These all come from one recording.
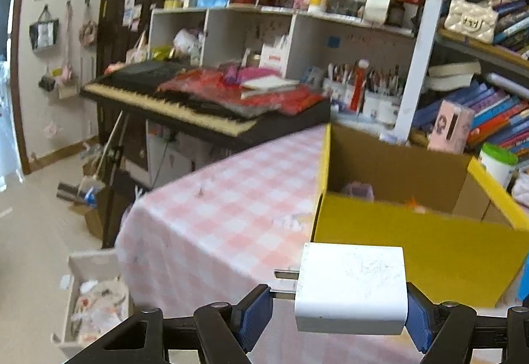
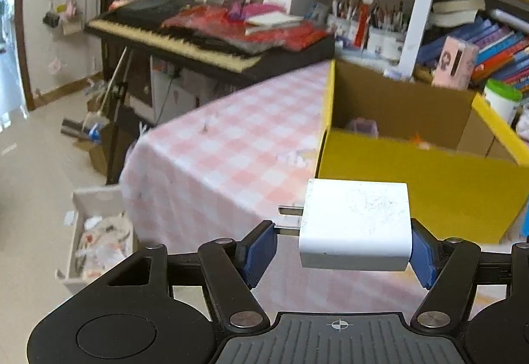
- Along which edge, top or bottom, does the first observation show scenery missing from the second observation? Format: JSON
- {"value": "top"}
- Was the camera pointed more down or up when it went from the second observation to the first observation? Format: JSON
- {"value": "up"}
